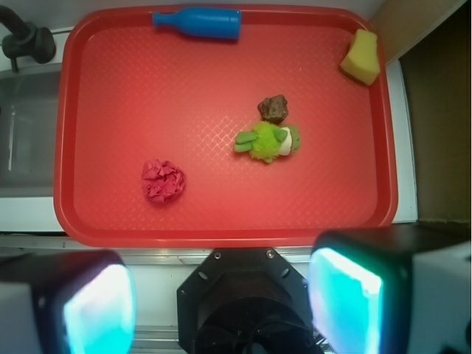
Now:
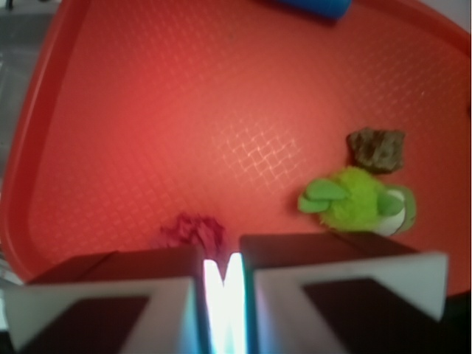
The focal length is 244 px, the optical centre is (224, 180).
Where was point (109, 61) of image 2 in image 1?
[104, 95]
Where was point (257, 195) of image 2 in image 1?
[213, 153]
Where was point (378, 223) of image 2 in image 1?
[279, 147]
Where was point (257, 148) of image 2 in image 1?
[207, 126]
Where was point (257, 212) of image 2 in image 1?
[215, 163]
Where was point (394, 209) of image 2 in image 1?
[283, 135]
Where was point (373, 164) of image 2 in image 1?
[271, 117]
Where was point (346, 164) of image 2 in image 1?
[259, 121]
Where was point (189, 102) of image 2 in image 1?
[160, 108]
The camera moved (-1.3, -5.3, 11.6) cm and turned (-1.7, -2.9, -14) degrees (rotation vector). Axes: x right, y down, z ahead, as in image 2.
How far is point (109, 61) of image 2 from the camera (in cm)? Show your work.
Same point in image 1: (104, 95)
Lens distortion: small
Without the rotation = (104, 95) rotated by (1.7, 2.9, 14) degrees = (142, 64)
Parallax in x = 142 − 109 = 33 px
Pixels from centre = 142 − 224 = -82 px
Depth = (focal length × move right − pixels from centre × move ahead) / parallax = (244 × (-1.3) − (-82) × 11.6) / 33 = (-317.2 − (-951.2)) / 33 = 634 / 33 = 19.2 cm
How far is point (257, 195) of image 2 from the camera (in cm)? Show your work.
Same point in image 1: (213, 153)
Lens distortion: small
Without the rotation = (213, 153) rotated by (1.7, 2.9, 14) degrees = (233, 145)
Parallax in y = 145 − 195 = -50 px
Pixels from centre = 145 − 180 = -35 px
Depth = (focal length × move down − pixels from centre × move ahead) / parallax = (244 × (-5.3) − (-35) × 11.6) / (-50) = (-1293.2 − (-406)) / (-50) = -887.2 / (-50) = 17.7 cm
